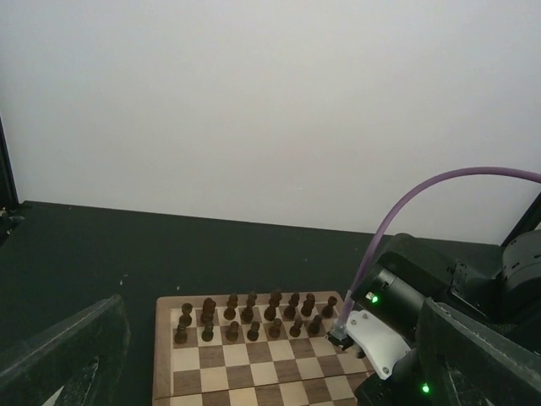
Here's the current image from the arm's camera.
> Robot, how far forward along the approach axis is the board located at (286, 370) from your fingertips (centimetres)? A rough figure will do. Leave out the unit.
21
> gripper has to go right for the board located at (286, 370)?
Yes
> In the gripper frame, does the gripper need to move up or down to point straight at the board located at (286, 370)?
down
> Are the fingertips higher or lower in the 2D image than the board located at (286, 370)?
Higher
